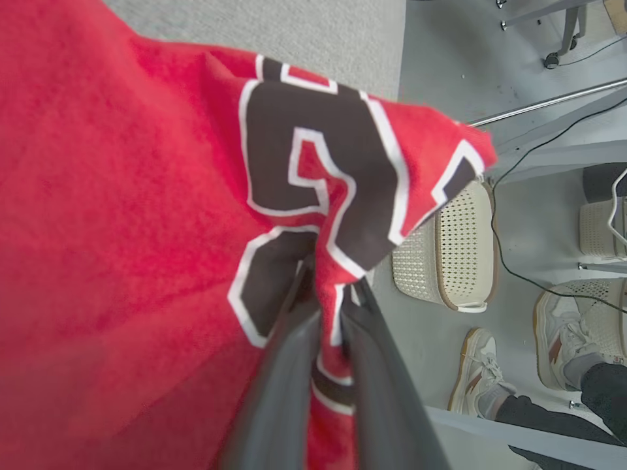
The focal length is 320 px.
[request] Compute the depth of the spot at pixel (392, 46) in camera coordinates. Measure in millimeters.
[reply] Looks like 242 mm.
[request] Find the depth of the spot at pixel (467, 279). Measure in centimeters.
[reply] Roughly 72.6 cm.
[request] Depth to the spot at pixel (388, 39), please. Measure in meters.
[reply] Maybe 0.239 m.
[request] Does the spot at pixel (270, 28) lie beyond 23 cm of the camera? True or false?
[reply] False
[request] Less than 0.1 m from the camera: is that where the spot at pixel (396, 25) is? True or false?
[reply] False
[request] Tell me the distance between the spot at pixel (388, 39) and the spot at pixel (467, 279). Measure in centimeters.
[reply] Straight line: 62.0 cm.
